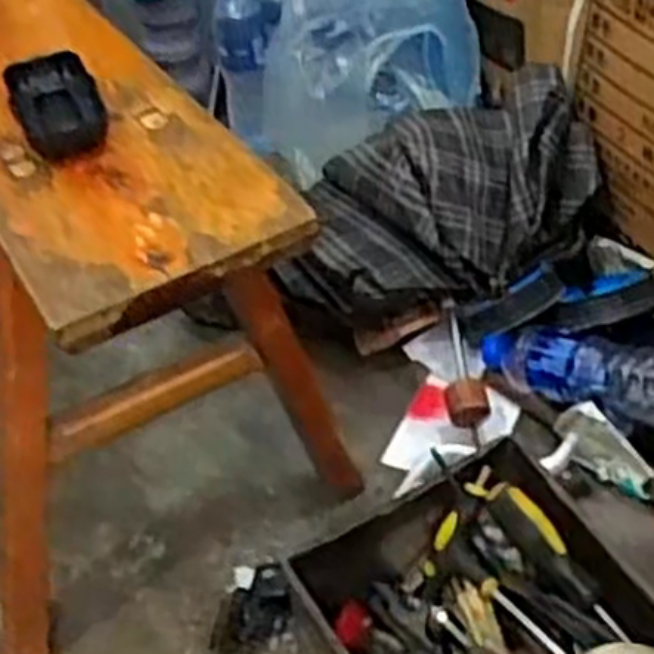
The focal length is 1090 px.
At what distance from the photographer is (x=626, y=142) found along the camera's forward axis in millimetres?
1015

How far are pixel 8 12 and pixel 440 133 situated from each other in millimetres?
411

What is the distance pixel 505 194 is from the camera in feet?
3.456

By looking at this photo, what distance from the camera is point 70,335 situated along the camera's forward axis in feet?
1.861

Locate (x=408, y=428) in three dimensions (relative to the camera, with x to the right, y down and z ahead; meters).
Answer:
(0.076, 0.092, 1.025)

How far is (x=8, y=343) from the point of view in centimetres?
73.0

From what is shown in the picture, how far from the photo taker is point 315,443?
923 mm

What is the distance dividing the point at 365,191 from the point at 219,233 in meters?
0.470

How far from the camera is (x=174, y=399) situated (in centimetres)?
82.2

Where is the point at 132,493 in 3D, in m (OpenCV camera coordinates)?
(-0.168, 0.142, 0.988)

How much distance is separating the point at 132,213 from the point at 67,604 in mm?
406

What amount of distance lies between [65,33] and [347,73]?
15.91 inches

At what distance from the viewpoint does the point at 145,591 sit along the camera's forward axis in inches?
36.19

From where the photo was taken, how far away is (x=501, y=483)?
2.695ft

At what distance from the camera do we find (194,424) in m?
1.043

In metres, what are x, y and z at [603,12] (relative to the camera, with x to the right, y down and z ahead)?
(0.257, -0.292, 0.981)

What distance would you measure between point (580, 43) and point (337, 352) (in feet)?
1.259

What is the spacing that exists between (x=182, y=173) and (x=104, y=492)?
0.423 m
